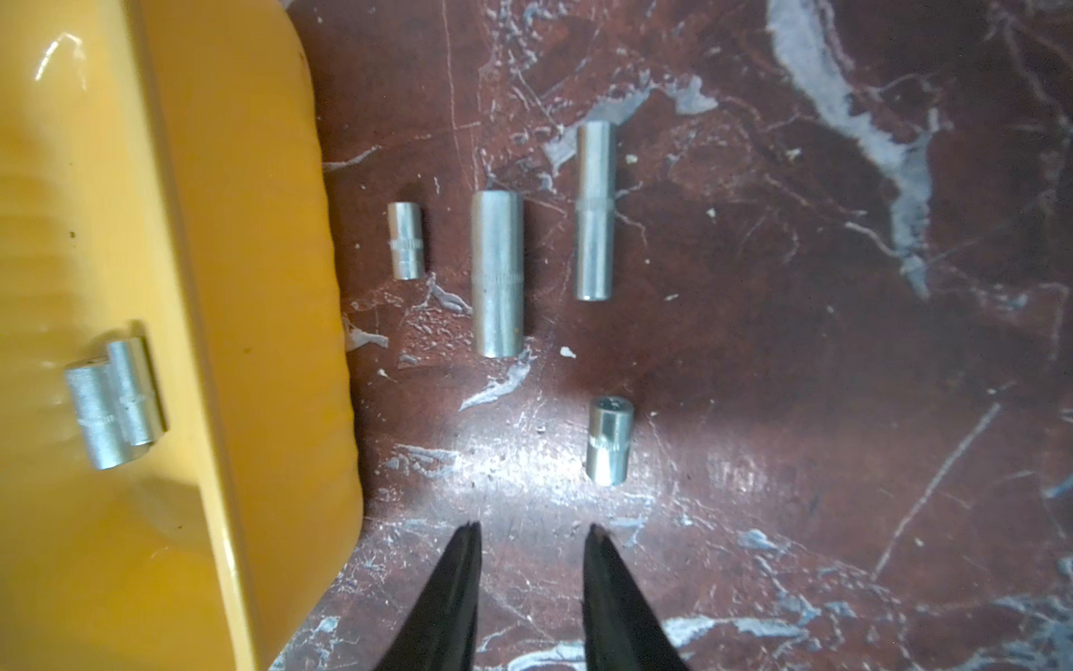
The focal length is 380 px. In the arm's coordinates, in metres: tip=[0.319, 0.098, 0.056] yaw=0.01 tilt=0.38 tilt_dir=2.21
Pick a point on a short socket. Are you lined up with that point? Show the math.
Short socket: pixel (609, 409)
Going straight down, the gripper lands at: (559, 456)
Gap right in the picture ≈ 0.018 m
Gap up in the picture ≈ 0.023 m
Picture right, in the arm's axes = (cos(yaw), sin(yaw)) = (cos(0.01), sin(0.01)) = (1.000, 0.010)
Picture up, in the arm's axes = (-sin(yaw), cos(yaw)) = (-0.010, 1.000)
Move = gap right × picture right + gap up × picture up = 0.018 × (1.000, 0.010) + 0.023 × (-0.010, 1.000) = (0.018, 0.023) m
Goal = tip + move = (0.319, 0.098) + (0.018, 0.023) = (0.337, 0.121) m
Length of the move = √(0.018² + 0.023²) = 0.029 m
Lined up (within 0.02 m)? 0.029 ≥ 0.02, so no
